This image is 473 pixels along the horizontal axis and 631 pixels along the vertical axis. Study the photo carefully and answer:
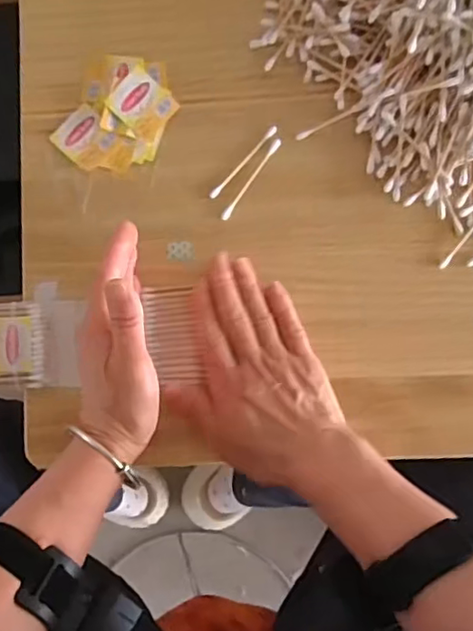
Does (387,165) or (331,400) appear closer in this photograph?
(331,400)

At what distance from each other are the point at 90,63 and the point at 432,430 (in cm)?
39.4

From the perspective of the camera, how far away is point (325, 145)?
1.637 ft

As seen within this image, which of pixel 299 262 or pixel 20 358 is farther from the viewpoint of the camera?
pixel 299 262

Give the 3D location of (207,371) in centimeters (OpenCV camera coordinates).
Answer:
(-2.1, 4.2, 42.8)

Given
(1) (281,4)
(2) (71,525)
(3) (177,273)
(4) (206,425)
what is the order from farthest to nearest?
1. (1) (281,4)
2. (3) (177,273)
3. (4) (206,425)
4. (2) (71,525)

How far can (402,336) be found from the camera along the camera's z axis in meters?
0.483

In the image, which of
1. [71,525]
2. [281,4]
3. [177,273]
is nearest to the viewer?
[71,525]

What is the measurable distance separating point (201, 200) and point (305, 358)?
0.147m

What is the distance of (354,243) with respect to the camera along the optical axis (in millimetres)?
495

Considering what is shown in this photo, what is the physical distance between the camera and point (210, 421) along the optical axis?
41.7cm

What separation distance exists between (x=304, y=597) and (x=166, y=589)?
0.583 m

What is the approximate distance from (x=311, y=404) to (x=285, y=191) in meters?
0.174

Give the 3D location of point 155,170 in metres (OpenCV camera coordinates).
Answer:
(-0.065, -0.111, 0.480)

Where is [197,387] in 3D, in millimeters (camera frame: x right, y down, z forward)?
(-29, 53, 425)

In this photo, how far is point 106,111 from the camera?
0.476 metres

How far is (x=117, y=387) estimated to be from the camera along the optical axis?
352mm

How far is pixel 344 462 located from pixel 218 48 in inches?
13.32

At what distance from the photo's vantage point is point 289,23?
50.9cm

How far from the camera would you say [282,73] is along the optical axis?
50.7 cm

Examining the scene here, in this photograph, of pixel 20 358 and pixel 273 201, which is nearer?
pixel 20 358

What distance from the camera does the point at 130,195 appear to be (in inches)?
18.60

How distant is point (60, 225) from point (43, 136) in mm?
73
